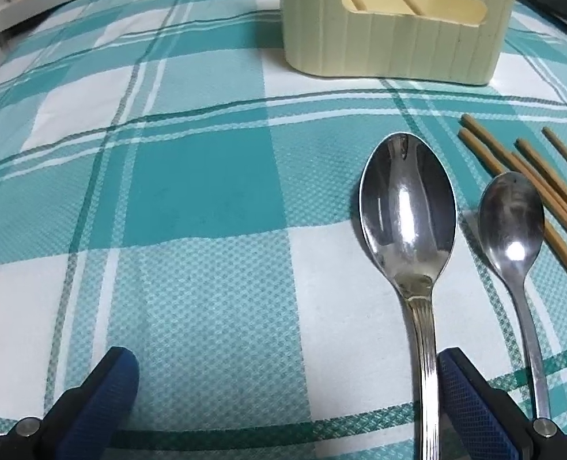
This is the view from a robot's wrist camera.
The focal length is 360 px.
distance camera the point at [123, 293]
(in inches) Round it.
Around 5 inches.
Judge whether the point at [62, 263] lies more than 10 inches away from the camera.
No.
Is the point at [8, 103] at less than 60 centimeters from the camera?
Yes.
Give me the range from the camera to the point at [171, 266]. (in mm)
Around 133 millimeters.
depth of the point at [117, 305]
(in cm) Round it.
Around 12 centimeters.
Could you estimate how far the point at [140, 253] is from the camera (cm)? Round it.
Around 14 centimeters.
